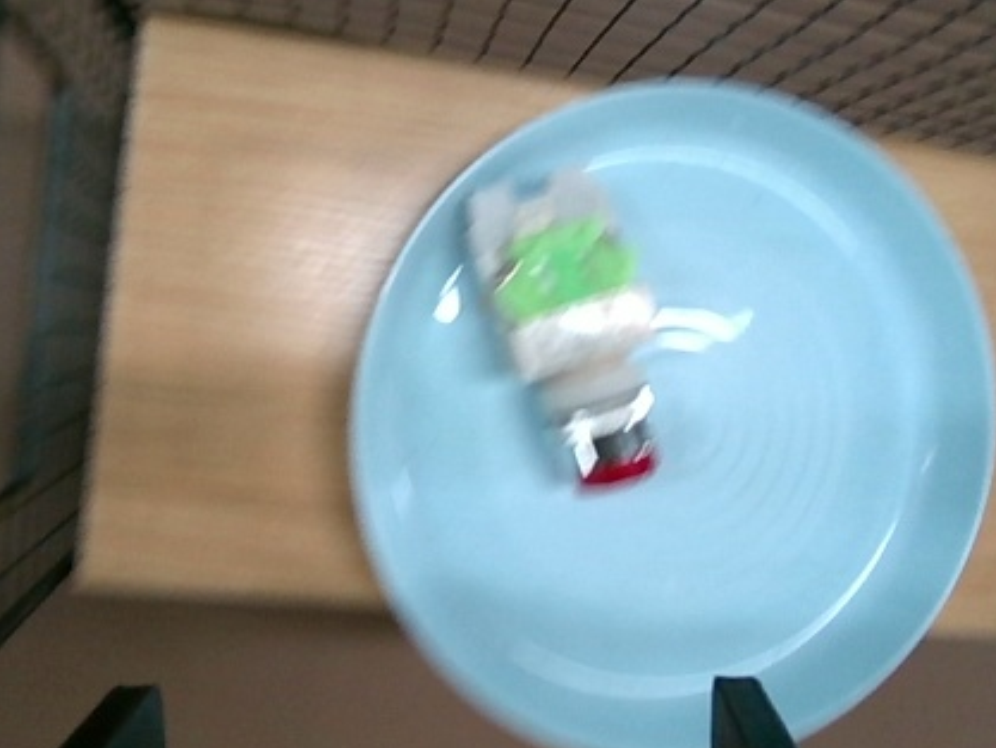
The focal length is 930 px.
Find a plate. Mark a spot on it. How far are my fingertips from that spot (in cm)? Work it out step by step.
Where the fingertips would meet: at (443, 702), depth ~ 16.4 cm
Plate: at (789, 550), depth ~ 28.3 cm
Ahead = object depth - fingertip depth = 28.3 - 16.4 = 11.9 cm
Right of the fingertips ~ 9.8 cm
Down from the fingertips ~ -0.1 cm
Straight-line distance = sqrt(ahead**2 + right**2 + down**2) = sqrt(11.9**2 + 9.8**2 + (-0.1)**2) = 15.4 cm
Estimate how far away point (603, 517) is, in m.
0.275
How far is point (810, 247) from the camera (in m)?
0.286
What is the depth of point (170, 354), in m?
0.257
